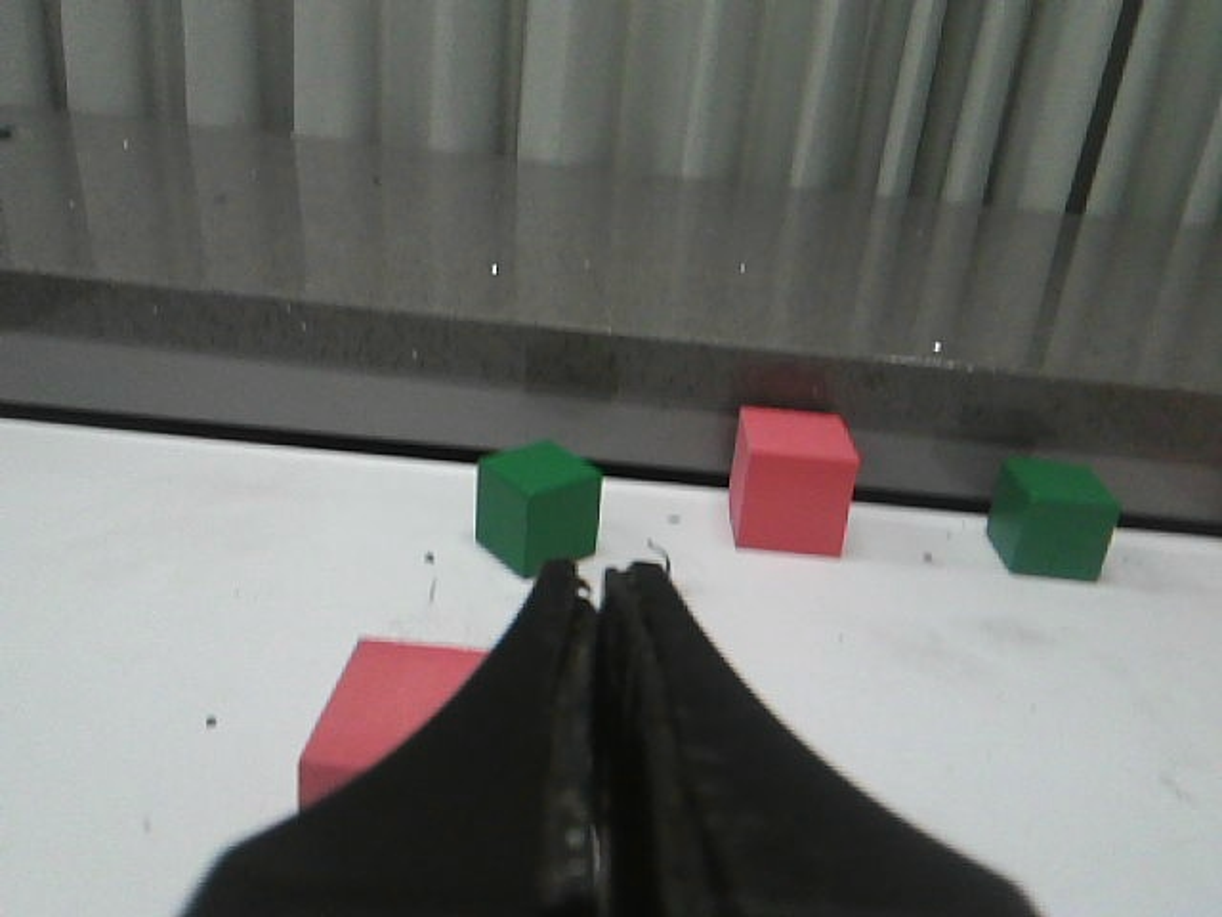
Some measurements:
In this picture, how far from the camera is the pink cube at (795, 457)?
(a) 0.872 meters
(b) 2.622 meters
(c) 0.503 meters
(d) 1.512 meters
(c) 0.503 meters

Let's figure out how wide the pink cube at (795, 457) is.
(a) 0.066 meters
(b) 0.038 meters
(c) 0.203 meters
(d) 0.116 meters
(a) 0.066 meters

